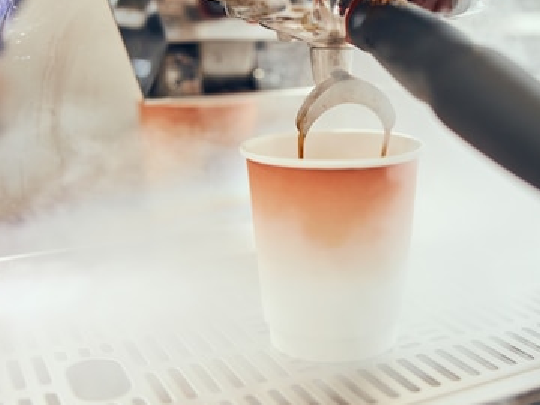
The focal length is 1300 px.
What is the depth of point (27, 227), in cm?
64.6
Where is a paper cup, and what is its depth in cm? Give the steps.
Position in the image: (332, 239)
Opposite edges: (332, 131), (332, 359)
Apparent size = 359 − 131 = 228 px
Physical size ≈ 9.9 cm
Distance = focal length × physical size / apparent size = 1300 × 9.9 / 228 = 56.4 cm
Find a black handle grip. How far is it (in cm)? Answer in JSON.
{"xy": [488, 101], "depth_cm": 46.0}
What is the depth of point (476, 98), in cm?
46.2
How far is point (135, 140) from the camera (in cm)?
67.2
